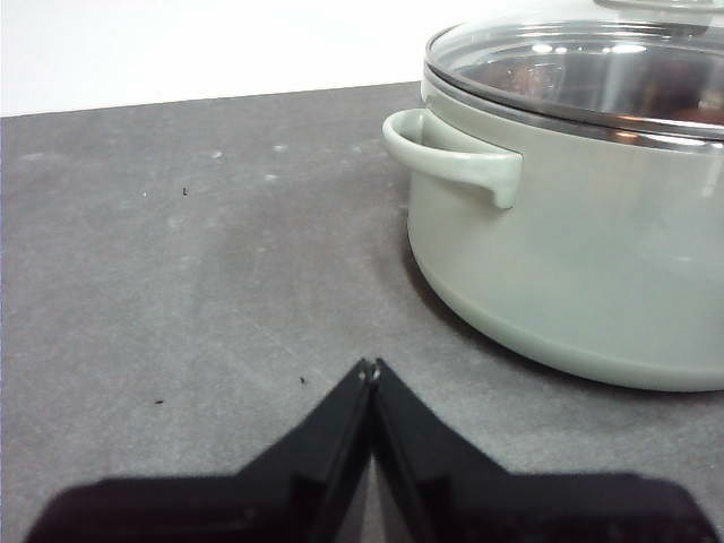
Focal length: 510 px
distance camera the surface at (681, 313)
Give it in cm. About 20.8 cm.
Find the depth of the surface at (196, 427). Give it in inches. Around 9.8 in.
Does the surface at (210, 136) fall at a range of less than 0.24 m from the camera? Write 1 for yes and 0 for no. 0
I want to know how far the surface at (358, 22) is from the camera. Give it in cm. 68.2 cm or so.
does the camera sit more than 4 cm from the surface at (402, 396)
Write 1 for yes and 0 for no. 1
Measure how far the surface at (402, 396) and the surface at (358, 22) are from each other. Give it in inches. 26.7 in
